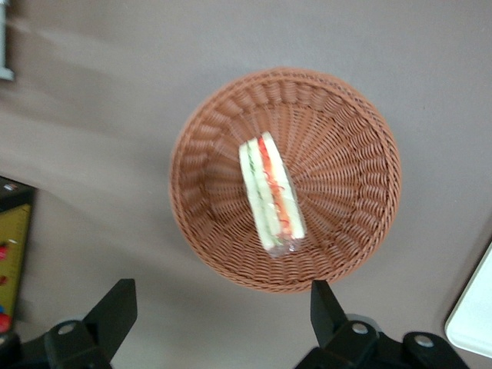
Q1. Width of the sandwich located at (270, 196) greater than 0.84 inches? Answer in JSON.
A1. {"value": true}

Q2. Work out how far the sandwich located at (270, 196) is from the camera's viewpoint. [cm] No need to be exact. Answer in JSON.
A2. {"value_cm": 33}

